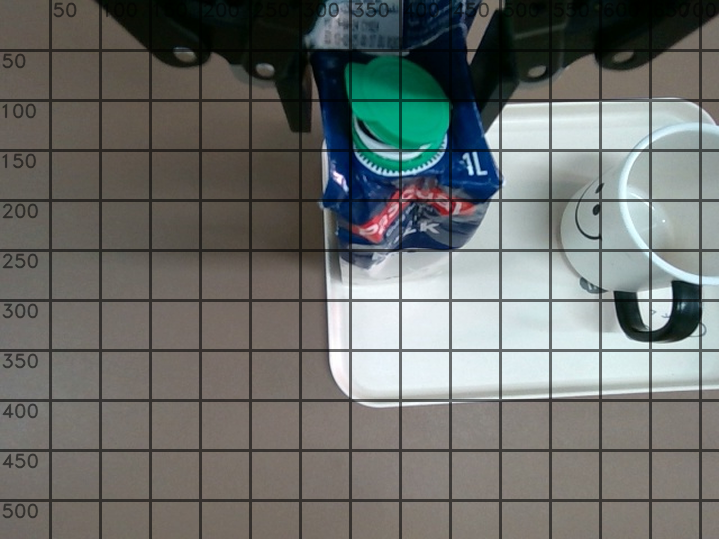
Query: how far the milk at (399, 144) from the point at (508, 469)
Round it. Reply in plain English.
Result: About 11 inches apart.
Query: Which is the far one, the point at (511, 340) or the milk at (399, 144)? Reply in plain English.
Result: The farther one is the point at (511, 340).
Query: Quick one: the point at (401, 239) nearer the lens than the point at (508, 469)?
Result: Yes.
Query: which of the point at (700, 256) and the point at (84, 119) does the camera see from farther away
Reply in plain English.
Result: The point at (84, 119) is the farther one.
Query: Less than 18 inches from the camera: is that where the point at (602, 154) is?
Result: Yes.
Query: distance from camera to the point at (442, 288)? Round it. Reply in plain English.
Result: The point at (442, 288) sits about 13 inches away.
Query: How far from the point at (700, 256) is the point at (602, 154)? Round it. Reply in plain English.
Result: About 4 inches.
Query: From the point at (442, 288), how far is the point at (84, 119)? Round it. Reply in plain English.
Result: It's about 12 inches.
